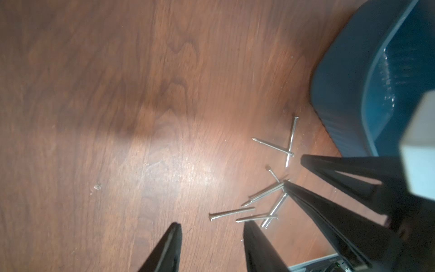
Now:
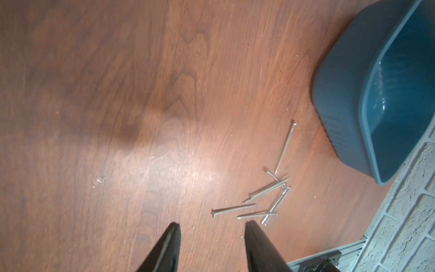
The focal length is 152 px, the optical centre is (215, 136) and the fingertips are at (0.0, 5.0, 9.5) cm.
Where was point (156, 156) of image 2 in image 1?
[150, 163]
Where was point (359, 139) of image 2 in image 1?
[361, 140]
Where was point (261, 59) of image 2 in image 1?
[253, 62]
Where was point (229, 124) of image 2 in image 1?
[223, 129]
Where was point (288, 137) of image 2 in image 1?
[286, 140]
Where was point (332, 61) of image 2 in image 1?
[329, 60]
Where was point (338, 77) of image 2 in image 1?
[335, 77]
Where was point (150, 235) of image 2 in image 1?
[148, 238]
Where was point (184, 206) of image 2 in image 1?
[180, 211]
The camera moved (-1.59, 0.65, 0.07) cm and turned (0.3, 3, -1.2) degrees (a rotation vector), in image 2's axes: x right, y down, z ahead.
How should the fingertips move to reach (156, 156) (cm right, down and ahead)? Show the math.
Same point in image 1: (150, 163)
Lens distortion: small
With the camera's turn undone = (150, 163) rotated by (-0.3, -3, 1.2) degrees = (140, 163)
Shift in x = 140 - 156 = -16 px
Pixels from centre = 140 - 215 = -75 px
Depth = (focal length × move right - pixels from centre × move ahead) / shift = (152 × (-1.59) - (-75) × 0.07) / (-16) = (-241.68 - (-5.25)) / (-16) = -236.43 / (-16) = 14.8 cm
Right of the camera ≈ -5.7 cm
Down from the camera ≈ 1.8 cm
Offset = (right, down, depth) - fingertips = (-5.7, 1.8, 14.8) - (0.0, 5.0, 9.5) = (-5.7, -3.2, 5.3) cm
Between the fingers? no
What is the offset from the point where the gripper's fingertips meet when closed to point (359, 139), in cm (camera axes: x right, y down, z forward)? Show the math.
Same point in image 1: (361, 140)
Lens distortion: small
With the camera's turn undone = (361, 140) rotated by (-0.3, -3, 1.2) degrees = (346, 143)
Shift in x = 346 - 359 = -13 px
Pixels from centre = 346 - 215 = 131 px
Depth = (focal length × move right - pixels from centre × move ahead) / shift = (152 × (-1.59) - 131 × 0.07) / (-13) = (-241.68 - 9.17) / (-13) = -250.85 / (-13) = 19.3 cm
Right of the camera ≈ 18.3 cm
Down from the camera ≈ 0.2 cm
Offset = (right, down, depth) - fingertips = (18.3, 0.2, 19.3) - (0.0, 5.0, 9.5) = (18.3, -4.8, 9.8) cm
Between the fingers? no
